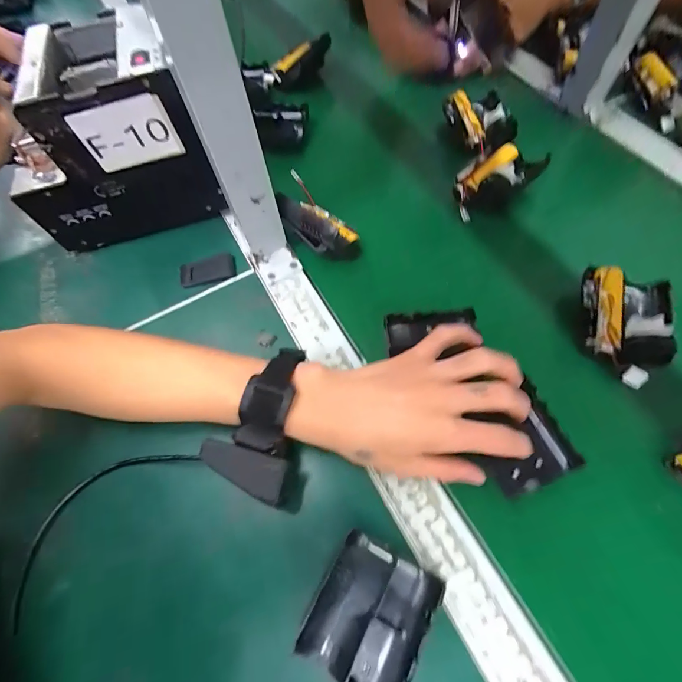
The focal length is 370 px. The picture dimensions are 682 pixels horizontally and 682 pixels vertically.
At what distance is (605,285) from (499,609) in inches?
10.42

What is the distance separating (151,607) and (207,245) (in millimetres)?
325

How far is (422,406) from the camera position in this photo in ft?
0.801

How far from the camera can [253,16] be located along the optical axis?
63.0 cm

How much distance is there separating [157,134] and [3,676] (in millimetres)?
411

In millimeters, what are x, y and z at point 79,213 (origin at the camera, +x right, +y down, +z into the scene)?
(-257, -125, 359)

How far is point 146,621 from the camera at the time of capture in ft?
0.909

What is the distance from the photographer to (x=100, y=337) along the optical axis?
0.924 ft

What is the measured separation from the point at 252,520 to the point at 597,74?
0.599 m

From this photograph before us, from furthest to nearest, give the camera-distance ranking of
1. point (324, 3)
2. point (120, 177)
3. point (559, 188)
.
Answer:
1. point (324, 3)
2. point (559, 188)
3. point (120, 177)

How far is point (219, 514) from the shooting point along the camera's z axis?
12.22 inches

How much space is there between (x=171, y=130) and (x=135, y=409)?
0.239 meters

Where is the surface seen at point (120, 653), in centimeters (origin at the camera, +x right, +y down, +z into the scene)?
(-15.9, 22.6, 26.5)

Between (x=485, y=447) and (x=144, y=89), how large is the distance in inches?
14.61

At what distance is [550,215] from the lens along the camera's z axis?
1.959 feet

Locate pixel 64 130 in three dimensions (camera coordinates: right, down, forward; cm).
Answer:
(-22.5, -17.1, 29.8)

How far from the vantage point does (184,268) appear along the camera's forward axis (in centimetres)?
38.2

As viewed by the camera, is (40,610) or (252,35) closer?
(40,610)

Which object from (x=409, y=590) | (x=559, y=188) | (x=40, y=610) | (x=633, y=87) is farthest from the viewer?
(x=559, y=188)

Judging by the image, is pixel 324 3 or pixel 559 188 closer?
pixel 559 188

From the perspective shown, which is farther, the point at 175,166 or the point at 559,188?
the point at 559,188

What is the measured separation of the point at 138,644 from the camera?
27.0 cm

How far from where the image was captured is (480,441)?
0.806 ft
